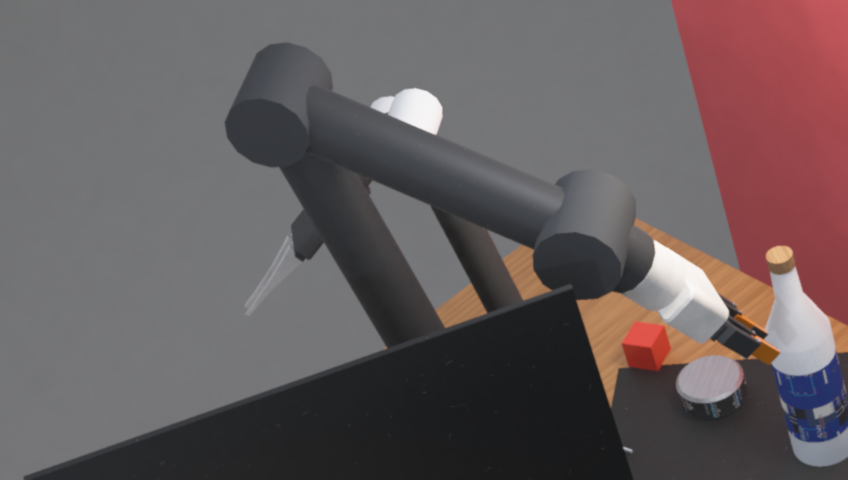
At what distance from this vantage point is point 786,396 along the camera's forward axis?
2.53 m

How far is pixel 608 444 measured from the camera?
229.3 centimetres

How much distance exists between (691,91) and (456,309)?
6.429 ft

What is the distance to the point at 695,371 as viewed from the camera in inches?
107.16

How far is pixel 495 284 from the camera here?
257.4cm

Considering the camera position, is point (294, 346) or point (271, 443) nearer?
point (271, 443)

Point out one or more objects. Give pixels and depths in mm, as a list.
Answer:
- bottle (806, 368): 2489 mm

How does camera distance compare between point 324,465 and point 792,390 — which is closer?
point 324,465

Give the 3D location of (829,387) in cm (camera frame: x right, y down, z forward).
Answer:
(46.9, 17.0, 251.5)

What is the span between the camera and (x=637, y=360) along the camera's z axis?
2.80 metres

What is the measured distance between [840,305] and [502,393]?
1139 millimetres

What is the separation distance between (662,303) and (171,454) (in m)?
0.54

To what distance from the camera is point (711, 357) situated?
2.73 metres

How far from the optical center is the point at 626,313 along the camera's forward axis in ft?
9.52

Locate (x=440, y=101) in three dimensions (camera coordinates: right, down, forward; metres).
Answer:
(0.039, -0.324, 5.094)

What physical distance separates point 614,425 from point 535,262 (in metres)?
0.19

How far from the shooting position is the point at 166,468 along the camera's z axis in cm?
220.0

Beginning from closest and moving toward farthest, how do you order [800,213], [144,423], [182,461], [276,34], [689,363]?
[182,461], [689,363], [800,213], [144,423], [276,34]
